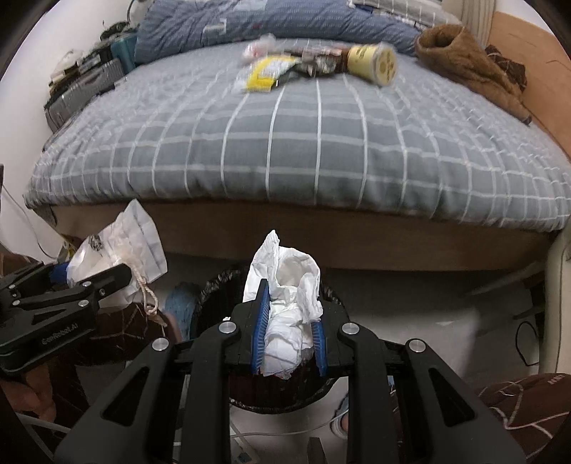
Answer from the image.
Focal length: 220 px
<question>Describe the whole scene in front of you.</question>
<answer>A low piece of furniture with a grey striped cover stands across the scene, with a yellow package and a few other items lying on top. In front of it, your gripper is at a crumpled white item over a round black container on the grey floor. On the left, a hand is by another black device, with a second crumpled white item next to it.</answer>
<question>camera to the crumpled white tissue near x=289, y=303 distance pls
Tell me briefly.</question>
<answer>I'd say 9.8 cm.</answer>
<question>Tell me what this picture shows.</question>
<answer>A gripper with blue fingertips is at a crumpled white item above a round black container on the floor, in front of furniture draped with a grey patterned cover.</answer>
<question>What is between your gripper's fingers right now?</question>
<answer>a crumpled white piece of material</answer>
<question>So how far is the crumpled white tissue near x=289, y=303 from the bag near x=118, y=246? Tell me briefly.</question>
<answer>Around 14.7 cm, point to point.</answer>
